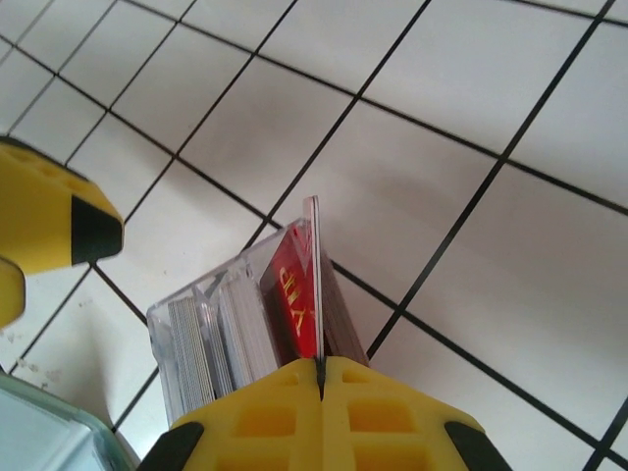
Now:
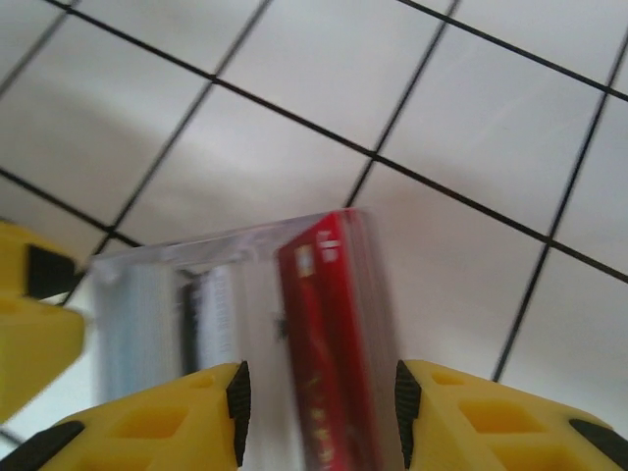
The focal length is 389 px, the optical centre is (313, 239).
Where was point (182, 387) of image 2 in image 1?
on the gripper
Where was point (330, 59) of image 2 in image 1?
[464, 71]
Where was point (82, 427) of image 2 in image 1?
on the gripper
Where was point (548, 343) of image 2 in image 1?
out of view
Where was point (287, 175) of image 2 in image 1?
[415, 176]
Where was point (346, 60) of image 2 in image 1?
[481, 71]
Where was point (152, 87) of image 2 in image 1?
[308, 107]
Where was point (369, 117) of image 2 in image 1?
[500, 122]
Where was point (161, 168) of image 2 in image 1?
[309, 170]
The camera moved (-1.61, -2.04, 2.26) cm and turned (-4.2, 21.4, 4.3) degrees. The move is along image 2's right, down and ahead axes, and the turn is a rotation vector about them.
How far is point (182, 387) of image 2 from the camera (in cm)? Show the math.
In image 1: it moves with the camera, so can't triangulate
Estimated depth ~ 7.7 cm
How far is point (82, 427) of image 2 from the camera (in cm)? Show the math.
In image 1: it moves with the camera, so can't triangulate
Estimated depth ~ 6.2 cm
